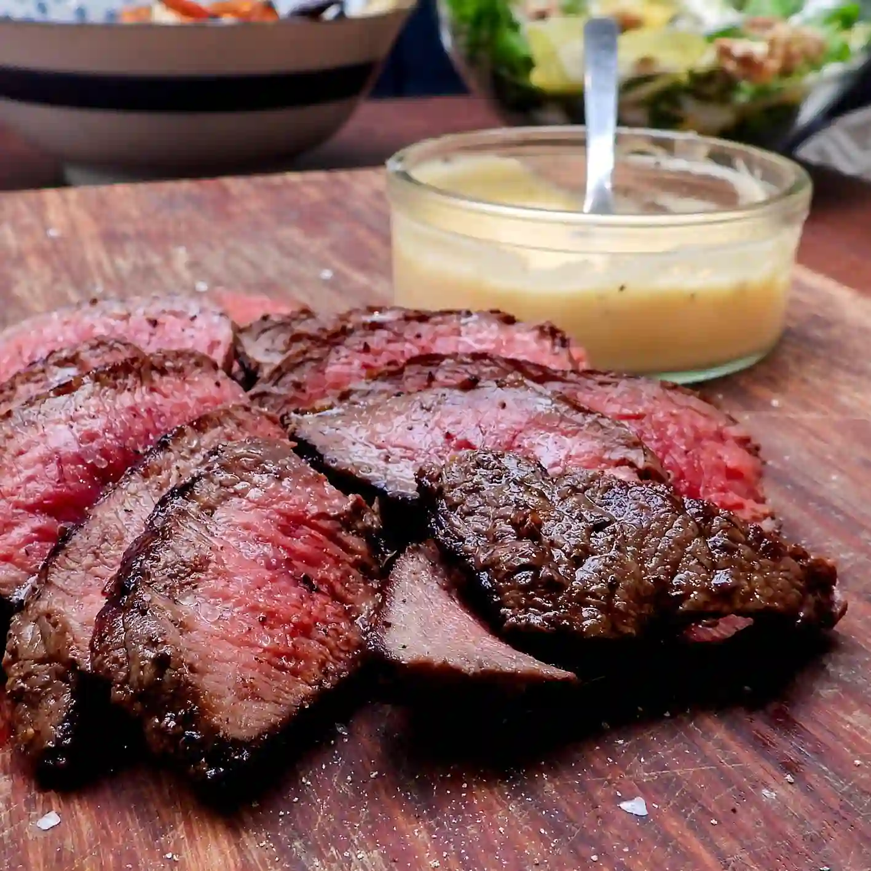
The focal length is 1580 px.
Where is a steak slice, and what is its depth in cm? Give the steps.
Location: (630, 402)
Edge pixels: (375, 375), (758, 465)
Span in the image = sqrt((758 - 375)^2 + (465 - 375)^2) = 393 px
True span ≈ 8.5 cm
Depth = focal length * true span / span in the image = 1580 * 8.5 / 393 = 34.2 cm
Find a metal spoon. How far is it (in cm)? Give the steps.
Location: (599, 112)
Edge pixels: (599, 18), (599, 213)
Span in the image = 213 - 18 = 195 px
True span ≈ 5.3 cm
Depth = focal length * true span / span in the image = 1580 * 5.3 / 195 = 42.9 cm
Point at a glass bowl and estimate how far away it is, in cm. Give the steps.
Location: (618, 263)
Edge pixels: (391, 211), (792, 267)
Span in the image = sqrt((792 - 391)^2 + (267 - 211)^2) = 405 px
True span ≈ 10.2 cm
Depth = focal length * true span / span in the image = 1580 * 10.2 / 405 = 39.8 cm
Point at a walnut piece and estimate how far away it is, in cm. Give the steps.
Location: (770, 50)
Edge pixels: (717, 56), (825, 43)
Span in the image = sqrt((825 - 717)^2 + (56 - 43)^2) = 109 px
True span ≈ 3.4 cm
Depth = focal length * true span / span in the image = 1580 * 3.4 / 109 = 49.3 cm
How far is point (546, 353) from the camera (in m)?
0.358
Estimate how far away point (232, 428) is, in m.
0.320
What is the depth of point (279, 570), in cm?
29.8
